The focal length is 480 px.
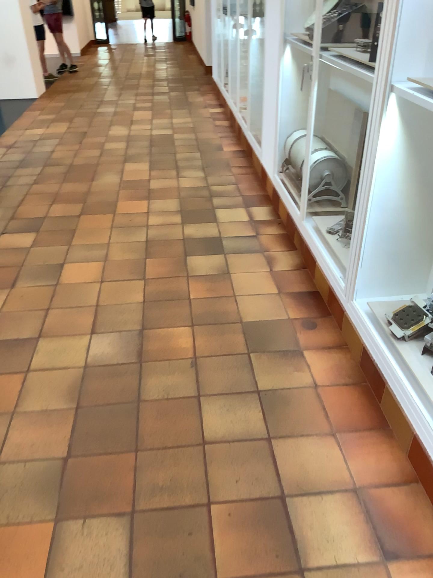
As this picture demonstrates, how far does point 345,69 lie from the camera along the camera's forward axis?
2.28 meters

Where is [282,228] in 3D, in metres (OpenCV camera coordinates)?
(0.47, -0.39, 3.43)

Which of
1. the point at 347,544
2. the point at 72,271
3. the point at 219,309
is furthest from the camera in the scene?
the point at 72,271

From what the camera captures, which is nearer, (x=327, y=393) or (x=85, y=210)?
(x=327, y=393)

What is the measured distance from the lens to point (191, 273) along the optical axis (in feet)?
9.50

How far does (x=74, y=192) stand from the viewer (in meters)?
4.05

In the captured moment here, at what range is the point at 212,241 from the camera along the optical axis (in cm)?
325

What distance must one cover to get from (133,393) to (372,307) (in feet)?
3.77

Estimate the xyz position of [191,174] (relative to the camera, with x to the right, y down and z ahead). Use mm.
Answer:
(-217, -990, 4387)

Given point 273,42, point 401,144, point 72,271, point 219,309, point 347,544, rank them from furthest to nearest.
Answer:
point 273,42
point 72,271
point 219,309
point 401,144
point 347,544

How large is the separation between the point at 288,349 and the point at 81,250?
1598mm

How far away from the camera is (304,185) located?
3195mm

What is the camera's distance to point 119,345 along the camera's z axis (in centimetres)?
233

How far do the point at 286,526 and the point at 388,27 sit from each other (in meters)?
1.75

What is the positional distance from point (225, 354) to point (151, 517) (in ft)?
2.78

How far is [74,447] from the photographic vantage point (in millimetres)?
1821

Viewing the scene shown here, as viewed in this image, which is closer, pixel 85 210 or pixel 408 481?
pixel 408 481

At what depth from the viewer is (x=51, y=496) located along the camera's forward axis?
165 centimetres

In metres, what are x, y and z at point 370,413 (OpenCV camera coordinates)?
(0.62, 0.53, 1.94)

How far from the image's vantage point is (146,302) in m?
2.63

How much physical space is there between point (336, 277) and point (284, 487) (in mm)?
1138

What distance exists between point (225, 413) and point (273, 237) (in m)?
1.63

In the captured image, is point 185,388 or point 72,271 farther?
point 72,271
